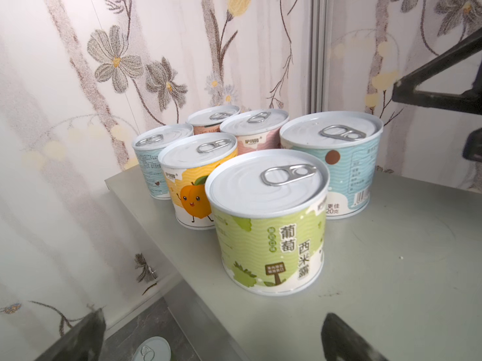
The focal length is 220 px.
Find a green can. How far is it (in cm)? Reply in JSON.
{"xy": [267, 225], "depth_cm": 11.3}
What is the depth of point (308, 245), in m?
0.12
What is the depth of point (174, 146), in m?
0.23
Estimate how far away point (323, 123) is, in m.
0.20
